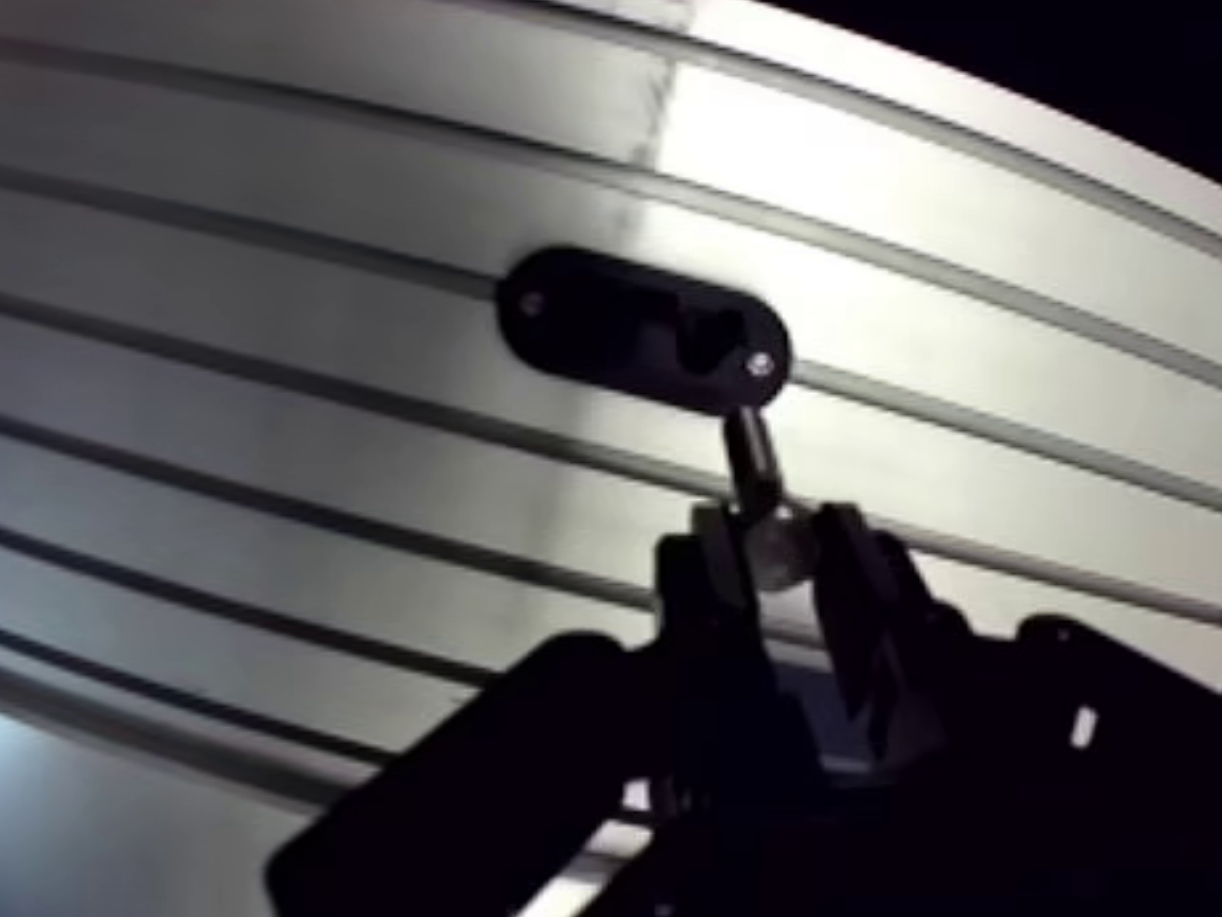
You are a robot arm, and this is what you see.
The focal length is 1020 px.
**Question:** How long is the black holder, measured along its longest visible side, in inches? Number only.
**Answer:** 4.2

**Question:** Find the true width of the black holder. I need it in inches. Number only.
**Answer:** 1.8

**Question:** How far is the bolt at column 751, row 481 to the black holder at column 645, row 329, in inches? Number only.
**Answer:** 6.3

